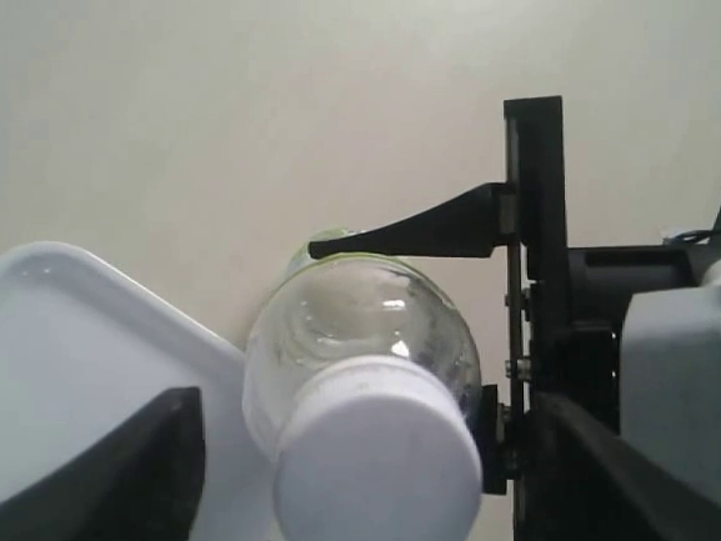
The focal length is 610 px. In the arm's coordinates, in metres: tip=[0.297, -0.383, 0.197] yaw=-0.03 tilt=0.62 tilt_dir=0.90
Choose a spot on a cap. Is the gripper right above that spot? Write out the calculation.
Cap: at (379, 472)
Where the gripper would land: (374, 436)
Offset right in the image ≈ -0.006 m
Offset up in the image ≈ -0.004 m
Image right, in the arm's axes = (cos(yaw), sin(yaw)) = (cos(-0.03), sin(-0.03)) = (1.000, -0.030)
Image up, in the arm's axes = (-sin(yaw), cos(yaw)) = (0.030, 1.000)
Move = offset right · image right + offset up · image up = -0.006 · (1.000, -0.030) + (-0.004) · (0.030, 1.000) = (-0.006, -0.004) m
New position = tip + move = (0.297, -0.383) + (-0.006, -0.004) = (0.291, -0.387) m
Distance to move = √((-0.006)² + (-0.004)²) = 0.007 m
Lined up (within 0.02 m)? 0.007 < 0.02, so yes
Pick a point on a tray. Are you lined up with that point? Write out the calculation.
Tray: at (58, 339)
Where the gripper would land: (374, 436)
Offset right in the image ≈ -0.069 m
Offset up in the image ≈ 0.020 m
Image right, in the arm's axes = (cos(yaw), sin(yaw)) = (cos(-0.03), sin(-0.03)) = (1.000, -0.030)
Image up, in the arm's axes = (-sin(yaw), cos(yaw)) = (0.030, 1.000)
Move = offset right · image right + offset up · image up = -0.069 · (1.000, -0.030) + 0.020 · (0.030, 1.000) = (-0.068, 0.022) m
New position = tip + move = (0.297, -0.383) + (-0.068, 0.022) = (0.229, -0.361) m
Distance to move = √((-0.068)² + 0.022²) = 0.071 m
Lined up (within 0.02 m)? 0.071 ≥ 0.02, so no
